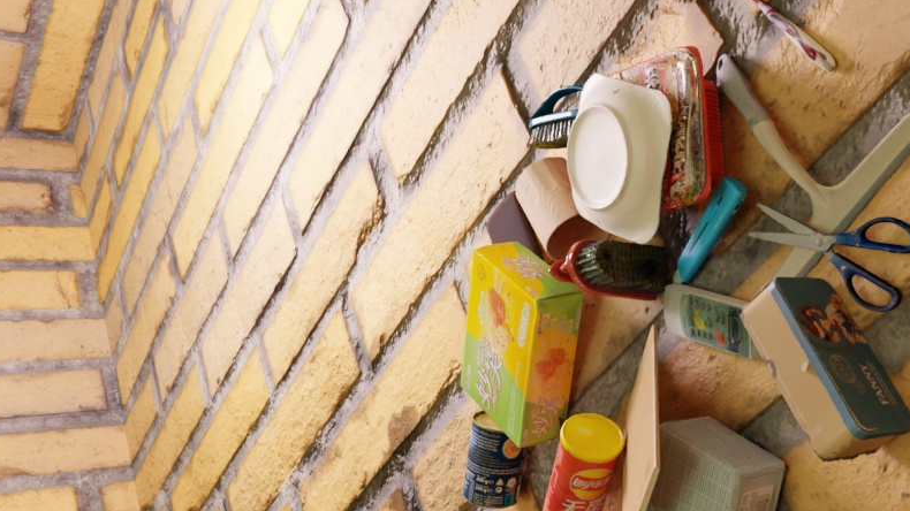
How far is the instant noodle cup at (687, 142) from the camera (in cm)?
113.0
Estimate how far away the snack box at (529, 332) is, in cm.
131.6
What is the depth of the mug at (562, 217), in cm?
127.7
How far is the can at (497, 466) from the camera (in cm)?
137.7
